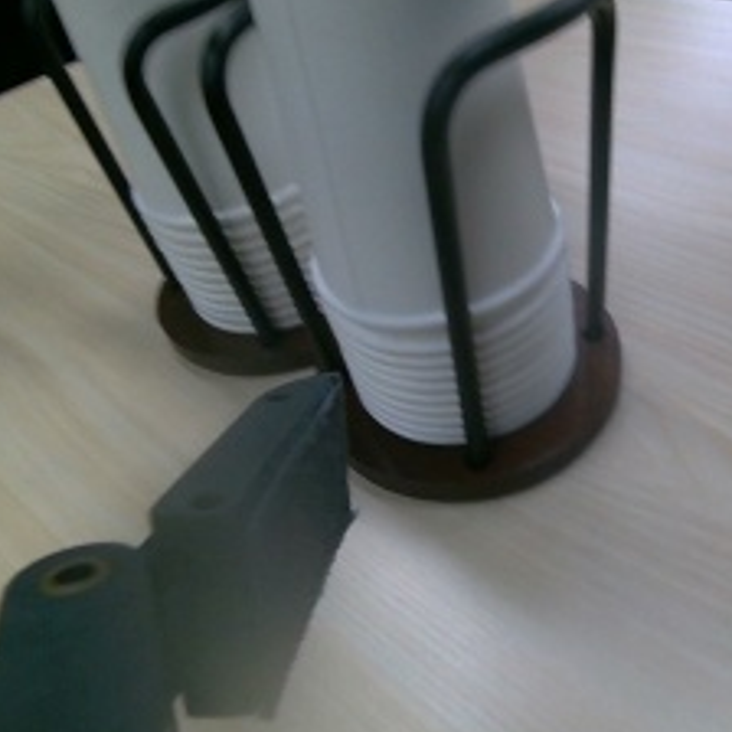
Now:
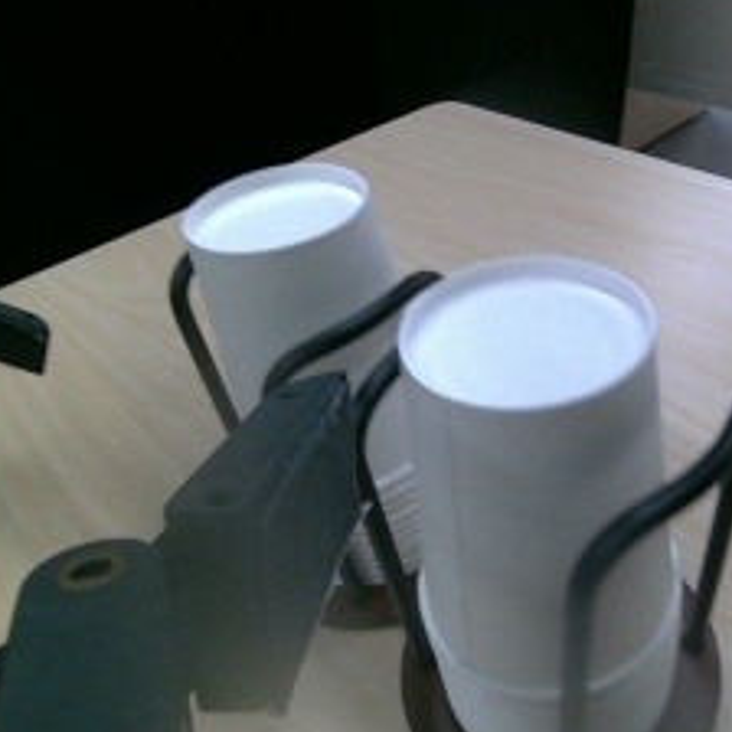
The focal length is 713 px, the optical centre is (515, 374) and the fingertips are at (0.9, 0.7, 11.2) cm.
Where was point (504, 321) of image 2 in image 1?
out of view
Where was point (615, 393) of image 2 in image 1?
out of view
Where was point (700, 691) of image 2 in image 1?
[601, 368]
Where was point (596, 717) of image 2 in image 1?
[487, 355]
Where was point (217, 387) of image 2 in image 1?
[108, 160]
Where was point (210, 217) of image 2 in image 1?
out of view
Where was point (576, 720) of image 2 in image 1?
[468, 359]
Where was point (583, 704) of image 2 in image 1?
[469, 333]
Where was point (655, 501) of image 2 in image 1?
[492, 39]
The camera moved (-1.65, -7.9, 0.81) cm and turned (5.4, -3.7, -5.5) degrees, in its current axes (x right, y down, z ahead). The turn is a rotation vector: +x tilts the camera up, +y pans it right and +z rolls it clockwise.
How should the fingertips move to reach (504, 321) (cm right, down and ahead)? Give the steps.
Same point in image 1: out of view, so can't triangulate
Depth ≈ 15.8 cm
Right of the camera = (x − centre x) × depth ÷ focal length = (504 − 515) × 15.8 ÷ 713 = -0.2 cm
Down from the camera = (y − centre y) × depth ÷ focal length = (321 − 374) × 15.8 ÷ 713 = -1.2 cm
Offset = (right, down, depth) − fingertips = (-0.2, -1.2, 15.8) − (0.9, 0.7, 11.2) = (-1.1, -1.9, 4.6) cm
Between the fingers? no
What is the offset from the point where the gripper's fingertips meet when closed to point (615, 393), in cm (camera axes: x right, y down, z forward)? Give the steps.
Same point in image 1: out of view, so can't triangulate
Depth ≈ 13.6 cm
Right of the camera = (x − centre x) × depth ÷ focal length = (615 − 515) × 13.6 ÷ 713 = 1.9 cm
Down from the camera = (y − centre y) × depth ÷ focal length = (393 − 374) × 13.6 ÷ 713 = 0.4 cm
Offset = (right, down, depth) − fingertips = (1.9, 0.4, 13.6) − (0.9, 0.7, 11.2) = (1.0, -0.3, 2.4) cm
Between the fingers? no
